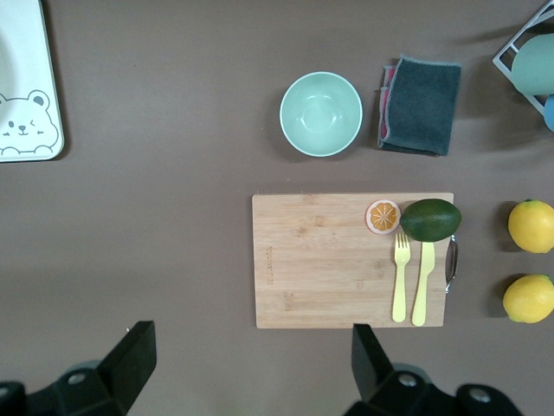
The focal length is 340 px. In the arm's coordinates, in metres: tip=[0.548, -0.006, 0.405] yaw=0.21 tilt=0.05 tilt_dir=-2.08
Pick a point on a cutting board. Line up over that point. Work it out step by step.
Cutting board: at (324, 270)
Spot straight below the gripper: (278, 208)
Error right in the image ≈ 0.076 m
Error up in the image ≈ -0.107 m
Image right, in the arm's axes = (cos(yaw), sin(yaw)) = (cos(0.21), sin(0.21)) = (0.978, 0.208)
Image up, in the arm's axes = (-sin(yaw), cos(yaw)) = (-0.208, 0.978)
Move = error right × image right + error up × image up = 0.076 × (0.978, 0.208) + (-0.107) × (-0.208, 0.978) = (0.097, -0.089) m
Goal = tip + move = (0.548, -0.006) + (0.097, -0.089) = (0.645, -0.095) m
Length of the move = √(0.097² + (-0.089)²) = 0.132 m
Lined up before the move (within 0.02 m)? 0.132 ≥ 0.02, so no
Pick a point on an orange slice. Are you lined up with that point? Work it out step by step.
Orange slice: at (383, 212)
Spot straight below the gripper: (278, 208)
Error right in the image ≈ 0.171 m
Error up in the image ≈ -0.007 m
Image right, in the arm's axes = (cos(yaw), sin(yaw)) = (cos(0.21), sin(0.21)) = (0.978, 0.208)
Image up, in the arm's axes = (-sin(yaw), cos(yaw)) = (-0.208, 0.978)
Move = error right × image right + error up × image up = 0.171 × (0.978, 0.208) + (-0.007) × (-0.208, 0.978) = (0.169, 0.029) m
Goal = tip + move = (0.548, -0.006) + (0.169, 0.029) = (0.717, 0.023) m
Length of the move = √(0.169² + 0.029²) = 0.171 m
Lined up (within 0.02 m)? 0.171 ≥ 0.02, so no
